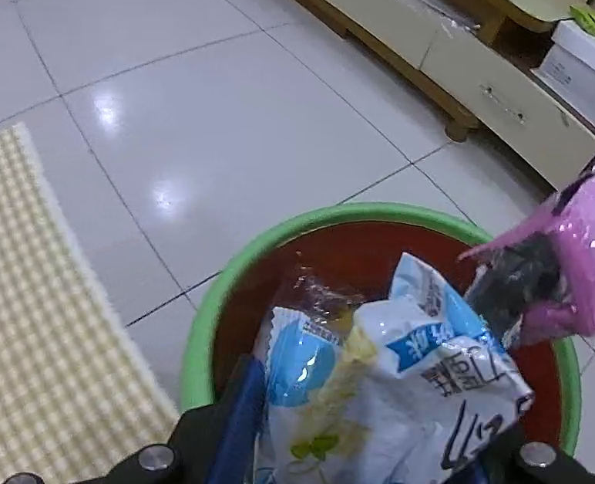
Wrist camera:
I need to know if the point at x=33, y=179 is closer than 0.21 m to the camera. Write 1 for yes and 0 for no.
0
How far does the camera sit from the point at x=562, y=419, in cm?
26 cm
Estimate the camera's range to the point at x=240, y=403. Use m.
0.09 m
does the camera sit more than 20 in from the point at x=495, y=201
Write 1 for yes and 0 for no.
1
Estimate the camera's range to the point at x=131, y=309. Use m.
0.74 m
